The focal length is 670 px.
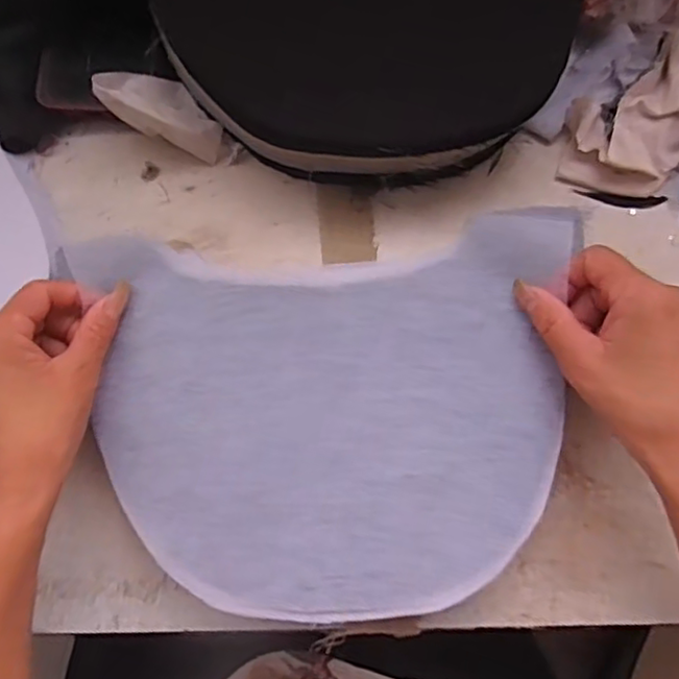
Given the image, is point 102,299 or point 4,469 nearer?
point 4,469

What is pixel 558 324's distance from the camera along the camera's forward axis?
0.350 metres

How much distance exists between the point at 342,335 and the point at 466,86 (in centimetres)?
17.8

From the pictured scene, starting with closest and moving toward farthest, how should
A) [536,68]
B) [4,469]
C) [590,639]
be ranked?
[4,469] < [536,68] < [590,639]

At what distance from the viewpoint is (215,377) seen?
36.2 centimetres

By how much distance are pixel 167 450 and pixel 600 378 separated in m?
0.223

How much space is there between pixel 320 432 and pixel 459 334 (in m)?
0.093

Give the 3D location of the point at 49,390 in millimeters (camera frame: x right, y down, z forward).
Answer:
(-143, 25, 325)

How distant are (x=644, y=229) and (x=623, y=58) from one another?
0.382 ft

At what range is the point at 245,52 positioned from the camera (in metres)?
0.407

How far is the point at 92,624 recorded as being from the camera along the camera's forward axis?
14.87 inches

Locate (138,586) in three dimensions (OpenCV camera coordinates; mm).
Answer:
(-113, 138, 381)

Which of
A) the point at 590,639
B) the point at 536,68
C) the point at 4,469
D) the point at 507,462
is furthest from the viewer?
the point at 590,639

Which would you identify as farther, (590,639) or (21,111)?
(590,639)

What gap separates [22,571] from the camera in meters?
0.320

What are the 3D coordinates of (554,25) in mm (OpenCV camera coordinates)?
(134, -196, 407)

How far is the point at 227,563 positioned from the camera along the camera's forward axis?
13.53 inches

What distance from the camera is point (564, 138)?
0.444 m

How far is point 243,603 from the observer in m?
0.341

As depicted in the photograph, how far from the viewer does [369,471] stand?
35.2 centimetres

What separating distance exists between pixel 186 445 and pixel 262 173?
0.193 metres

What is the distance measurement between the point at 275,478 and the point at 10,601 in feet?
0.445

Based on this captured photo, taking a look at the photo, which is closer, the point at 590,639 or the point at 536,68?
the point at 536,68
